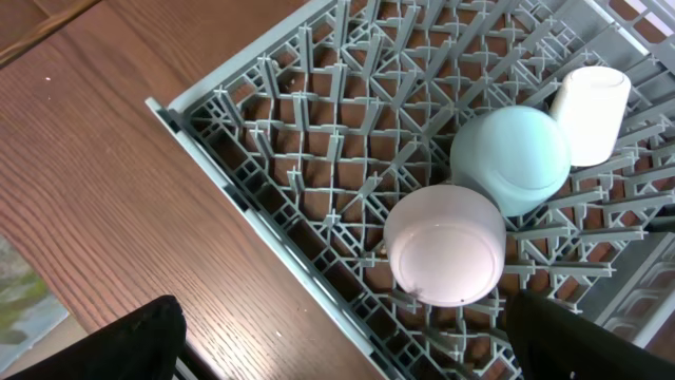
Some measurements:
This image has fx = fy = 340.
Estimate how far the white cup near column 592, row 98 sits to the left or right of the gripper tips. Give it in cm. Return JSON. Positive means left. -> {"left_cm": -25.0}
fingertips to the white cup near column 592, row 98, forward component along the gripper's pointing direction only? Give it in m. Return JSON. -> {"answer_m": 0.273}
